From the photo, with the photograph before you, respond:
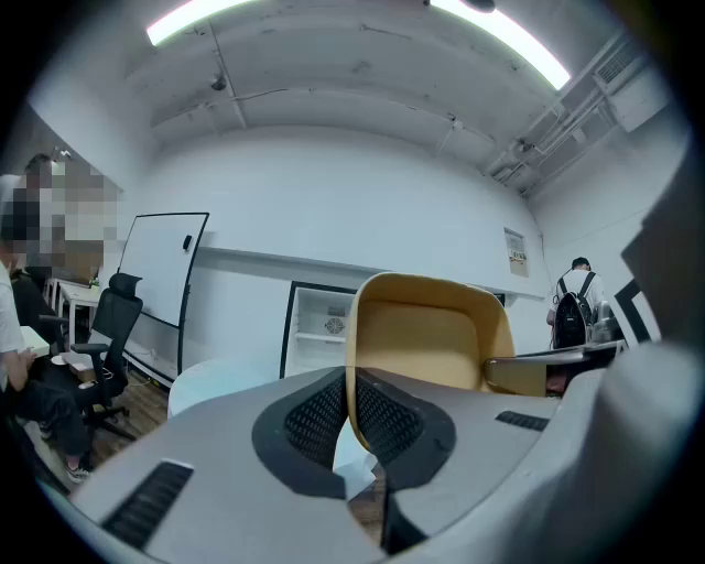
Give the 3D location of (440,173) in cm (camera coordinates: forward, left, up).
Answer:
(153.6, -97.4, 121.4)

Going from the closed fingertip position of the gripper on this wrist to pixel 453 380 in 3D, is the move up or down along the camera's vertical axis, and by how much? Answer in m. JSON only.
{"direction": "down", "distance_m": 0.042}

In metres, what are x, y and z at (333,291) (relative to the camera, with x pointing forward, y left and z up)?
(0.680, 0.080, -0.038)

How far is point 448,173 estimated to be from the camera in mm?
1558

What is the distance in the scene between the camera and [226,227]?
117.4 centimetres

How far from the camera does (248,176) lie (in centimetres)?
127.9

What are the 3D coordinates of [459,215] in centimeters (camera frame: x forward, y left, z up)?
(146.1, -109.5, 68.3)

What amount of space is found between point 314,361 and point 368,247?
2.941 feet

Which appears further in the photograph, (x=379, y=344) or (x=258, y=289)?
(x=258, y=289)

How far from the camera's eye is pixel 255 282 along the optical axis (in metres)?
1.227

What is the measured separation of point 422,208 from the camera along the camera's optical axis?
141.3cm

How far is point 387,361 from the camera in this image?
13.2 cm

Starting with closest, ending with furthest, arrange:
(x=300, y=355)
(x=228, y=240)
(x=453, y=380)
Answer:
1. (x=453, y=380)
2. (x=300, y=355)
3. (x=228, y=240)

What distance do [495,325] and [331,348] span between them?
0.828 metres

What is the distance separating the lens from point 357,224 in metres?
1.306

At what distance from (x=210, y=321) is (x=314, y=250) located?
3.504ft

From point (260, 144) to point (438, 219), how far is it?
2.028 meters

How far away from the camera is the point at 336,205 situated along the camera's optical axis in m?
1.315

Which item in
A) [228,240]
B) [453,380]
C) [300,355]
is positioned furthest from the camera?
[228,240]

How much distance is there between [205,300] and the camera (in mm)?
1150

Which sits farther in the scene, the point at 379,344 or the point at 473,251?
the point at 473,251

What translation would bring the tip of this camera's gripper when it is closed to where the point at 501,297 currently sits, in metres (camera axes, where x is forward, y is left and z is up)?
(0.326, -0.480, 0.001)

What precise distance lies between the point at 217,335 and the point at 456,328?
1609mm

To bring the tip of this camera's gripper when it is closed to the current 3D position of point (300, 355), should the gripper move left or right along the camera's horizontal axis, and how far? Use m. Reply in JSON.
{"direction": "left", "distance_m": 0.289}

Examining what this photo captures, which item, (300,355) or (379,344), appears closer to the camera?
(379,344)

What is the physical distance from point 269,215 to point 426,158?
5.903 ft

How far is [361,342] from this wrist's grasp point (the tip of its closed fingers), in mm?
24
